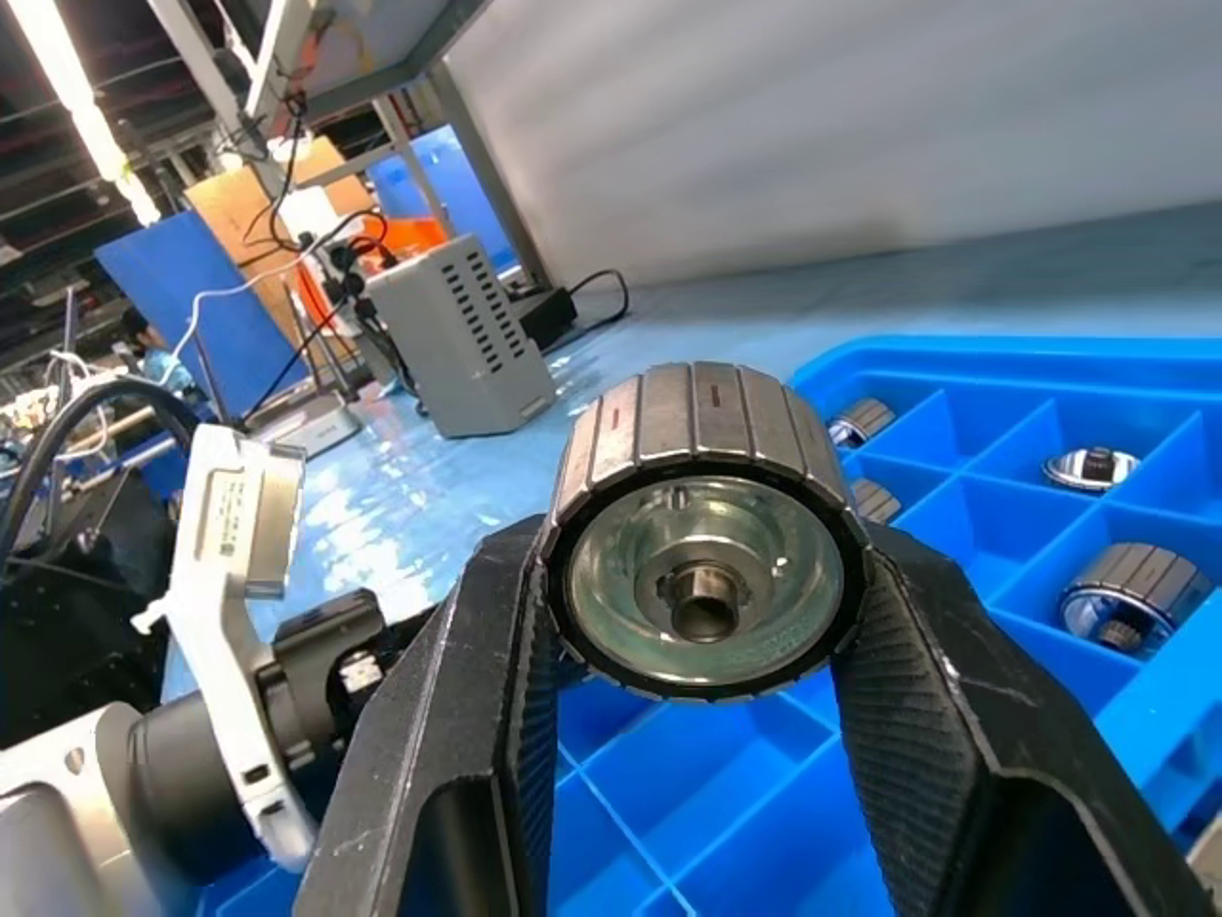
Query: Is the ribbed metal roller at (701, 553) or the blue tray at (707, 810) the nearer one? Tell me briefly.
Result: The ribbed metal roller is in front.
Query: Measure how far the blue tray at (707, 810) and the ribbed metal roller at (701, 553) are from each other. In centimetres, please. A rough figure will do. Tell me briefly.
Result: Estimated: 17cm.
Query: Let's figure out how wide the ribbed metal roller at (701, 553) is. In centimetres, please. A rough figure will do. Tell me briefly.
Result: That'd be about 3cm.
